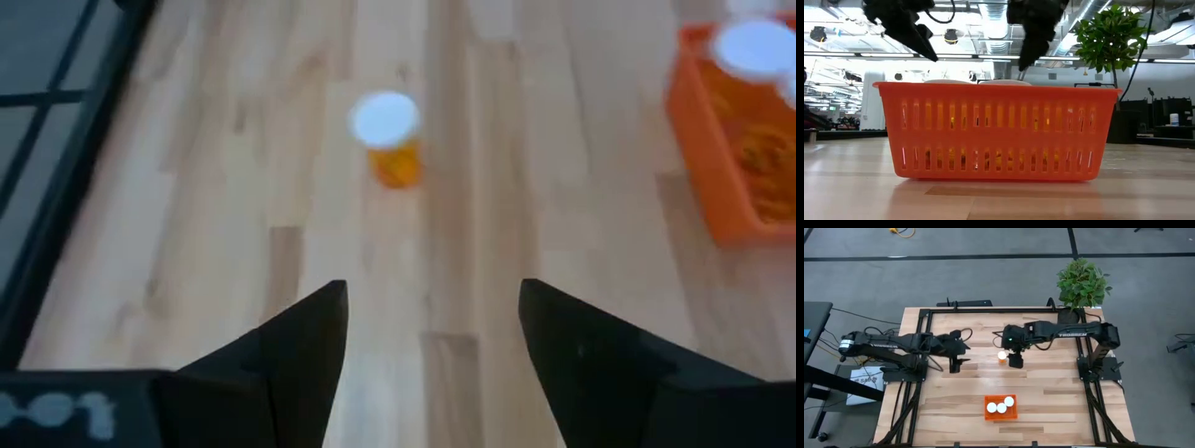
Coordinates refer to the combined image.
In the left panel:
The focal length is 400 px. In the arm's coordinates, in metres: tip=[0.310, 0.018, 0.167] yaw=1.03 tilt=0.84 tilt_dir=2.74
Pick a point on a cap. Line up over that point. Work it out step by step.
Cap: at (386, 120)
Spot straight below the gripper: (460, 378)
Error right in the picture ≈ -0.036 m
Error up in the picture ≈ 0.153 m
Picture right, in the arm's axes = (cos(yaw), sin(yaw)) = (cos(1.03), sin(1.03)) = (0.515, 0.857)
Picture up, in the arm's axes = (-sin(yaw), cos(yaw)) = (-0.857, 0.515)
Move = error right × picture right + error up × picture up = -0.036 × (0.515, 0.857) + 0.153 × (-0.857, 0.515) = (-0.150, 0.048) m
Target = tip + move = (0.310, 0.018) + (-0.150, 0.048) = (0.160, 0.066) m
Length of the move = √((-0.150)² + 0.048²) = 0.157 m
Lined up already (within 0.02 m)? 0.157 ≥ 0.02, so no
